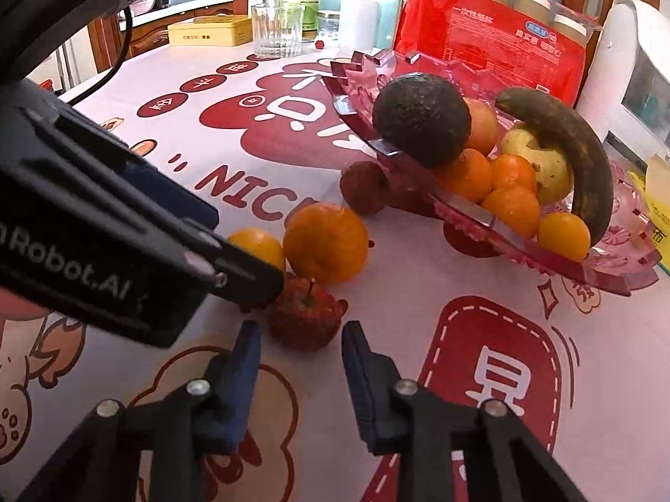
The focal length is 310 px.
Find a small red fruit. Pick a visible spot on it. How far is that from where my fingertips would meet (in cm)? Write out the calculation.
Where the fingertips would meet: at (303, 333), depth ≈ 12.9 cm
Small red fruit: at (303, 319), depth ≈ 11.7 cm
Ahead = object depth - fingertip depth = 11.7 - 12.9 = -1.2 cm
Right of the fingertips ≈ 0.0 cm
Down from the fingertips ≈ -0.9 cm
Total distance = √(ahead² + right² + down²) = √((-1.2)² + 0.0² + (-0.9)²) = 1.5 cm
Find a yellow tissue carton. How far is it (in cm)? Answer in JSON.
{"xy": [206, 30], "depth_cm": 44.3}
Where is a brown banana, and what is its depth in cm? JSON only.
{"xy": [520, 104], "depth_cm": 16.3}
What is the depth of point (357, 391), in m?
0.086
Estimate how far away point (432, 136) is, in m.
0.131
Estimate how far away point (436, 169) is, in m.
0.168
